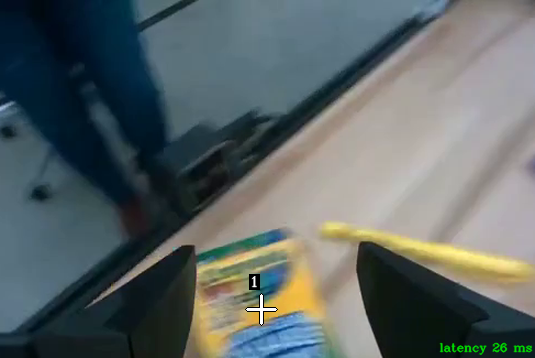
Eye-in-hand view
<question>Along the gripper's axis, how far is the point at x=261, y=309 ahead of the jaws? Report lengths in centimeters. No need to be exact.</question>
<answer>Roughly 7 cm</answer>
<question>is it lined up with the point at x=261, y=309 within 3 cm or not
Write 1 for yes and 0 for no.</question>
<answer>0</answer>
